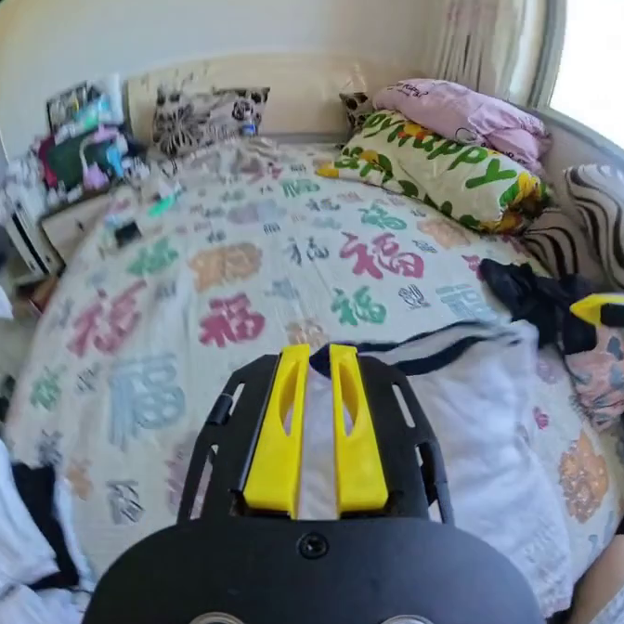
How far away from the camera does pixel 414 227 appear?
3.039ft

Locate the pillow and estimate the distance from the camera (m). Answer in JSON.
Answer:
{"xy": [436, 164], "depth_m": 1.039}

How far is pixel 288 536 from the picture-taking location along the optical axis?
0.141ft

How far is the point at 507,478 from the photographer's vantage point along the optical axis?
340 millimetres

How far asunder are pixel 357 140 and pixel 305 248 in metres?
1.097

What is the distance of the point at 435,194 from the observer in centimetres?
105.9

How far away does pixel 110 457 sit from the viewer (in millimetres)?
347

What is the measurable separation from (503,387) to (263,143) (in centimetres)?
158.2

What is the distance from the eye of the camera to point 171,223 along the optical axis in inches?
36.68

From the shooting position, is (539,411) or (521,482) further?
(539,411)

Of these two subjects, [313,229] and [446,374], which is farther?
[313,229]

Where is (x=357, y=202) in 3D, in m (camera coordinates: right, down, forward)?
(0.189, -0.461, 1.041)

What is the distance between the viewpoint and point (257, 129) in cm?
150.2

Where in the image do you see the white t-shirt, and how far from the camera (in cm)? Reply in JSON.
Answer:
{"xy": [465, 408], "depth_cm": 44.4}

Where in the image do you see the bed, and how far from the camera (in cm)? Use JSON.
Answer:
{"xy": [243, 277], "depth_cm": 69.1}

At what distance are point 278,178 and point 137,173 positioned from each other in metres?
0.888

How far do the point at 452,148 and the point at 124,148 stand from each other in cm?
201.2

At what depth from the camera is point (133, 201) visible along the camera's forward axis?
1137 mm

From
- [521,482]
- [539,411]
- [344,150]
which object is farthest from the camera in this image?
[344,150]

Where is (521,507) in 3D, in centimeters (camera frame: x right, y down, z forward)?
(39.6, 35.5, 29.6)
